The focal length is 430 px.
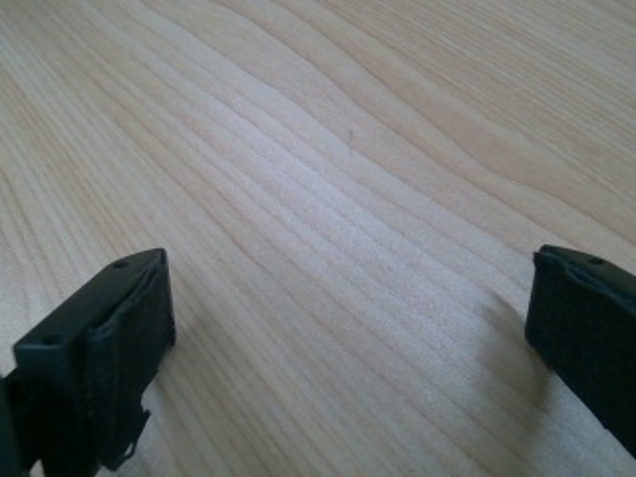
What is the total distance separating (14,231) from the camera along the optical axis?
0.11 meters

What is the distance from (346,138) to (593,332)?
84 millimetres

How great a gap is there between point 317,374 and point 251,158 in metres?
0.06

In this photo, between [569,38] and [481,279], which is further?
[569,38]

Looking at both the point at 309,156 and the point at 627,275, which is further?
the point at 309,156

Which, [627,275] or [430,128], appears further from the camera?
[430,128]

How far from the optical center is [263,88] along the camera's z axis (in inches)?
5.52

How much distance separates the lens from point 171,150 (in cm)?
12.7

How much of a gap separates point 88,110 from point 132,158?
26mm

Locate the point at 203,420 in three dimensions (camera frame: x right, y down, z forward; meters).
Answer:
(-0.025, 0.039, 0.093)

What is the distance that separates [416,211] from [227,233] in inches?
2.03

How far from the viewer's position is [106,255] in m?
0.11

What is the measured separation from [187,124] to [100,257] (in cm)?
4.8

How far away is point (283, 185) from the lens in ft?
0.40

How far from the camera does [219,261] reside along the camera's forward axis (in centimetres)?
11.1

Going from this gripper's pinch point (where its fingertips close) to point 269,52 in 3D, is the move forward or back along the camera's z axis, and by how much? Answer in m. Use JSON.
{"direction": "forward", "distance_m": 0.036}

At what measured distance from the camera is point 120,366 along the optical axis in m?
0.06

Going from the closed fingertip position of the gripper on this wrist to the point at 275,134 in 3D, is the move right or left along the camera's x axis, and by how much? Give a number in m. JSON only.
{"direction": "left", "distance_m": 0.020}

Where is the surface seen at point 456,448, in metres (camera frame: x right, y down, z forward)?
(0.029, 0.044, 0.092)

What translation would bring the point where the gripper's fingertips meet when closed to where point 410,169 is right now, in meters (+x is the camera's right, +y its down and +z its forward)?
(0.020, -0.026, 0.014)

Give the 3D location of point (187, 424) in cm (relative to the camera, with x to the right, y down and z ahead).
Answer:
(-2.8, 4.0, 9.2)

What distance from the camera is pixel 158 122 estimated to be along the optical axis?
0.13 m

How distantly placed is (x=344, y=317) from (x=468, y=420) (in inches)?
1.38

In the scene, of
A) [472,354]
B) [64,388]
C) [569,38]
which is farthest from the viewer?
[569,38]

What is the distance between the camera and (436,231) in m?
0.12

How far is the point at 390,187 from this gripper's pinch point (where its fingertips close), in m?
0.03

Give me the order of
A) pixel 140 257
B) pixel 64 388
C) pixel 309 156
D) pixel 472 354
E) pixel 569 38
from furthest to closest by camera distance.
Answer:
1. pixel 569 38
2. pixel 309 156
3. pixel 472 354
4. pixel 140 257
5. pixel 64 388
